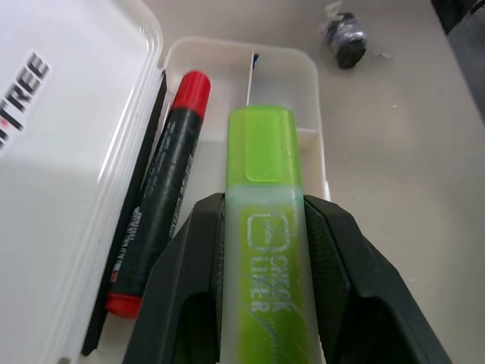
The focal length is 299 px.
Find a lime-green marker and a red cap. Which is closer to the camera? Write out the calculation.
Lime-green marker: at (265, 190), depth: about 8.8 cm
Red cap: at (191, 90), depth: about 15.9 cm
Comparison: 8.8 < 15.9
Answer: lime-green marker
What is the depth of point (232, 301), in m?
0.075
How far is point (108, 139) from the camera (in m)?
0.137
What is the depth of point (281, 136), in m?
0.099
